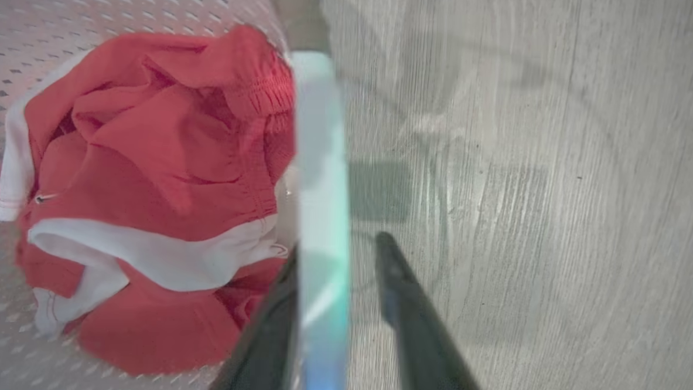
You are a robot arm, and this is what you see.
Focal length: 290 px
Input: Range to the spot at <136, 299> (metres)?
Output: 0.167 m
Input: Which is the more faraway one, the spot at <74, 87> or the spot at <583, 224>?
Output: The spot at <583, 224>
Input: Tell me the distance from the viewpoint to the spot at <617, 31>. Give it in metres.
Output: 0.173 m
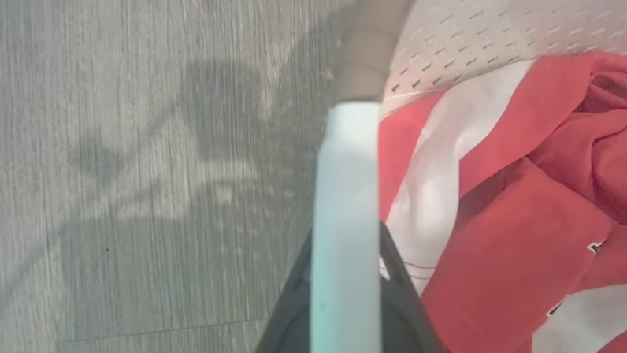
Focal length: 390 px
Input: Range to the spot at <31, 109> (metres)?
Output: 0.205 m
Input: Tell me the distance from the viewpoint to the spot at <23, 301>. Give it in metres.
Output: 0.203 m
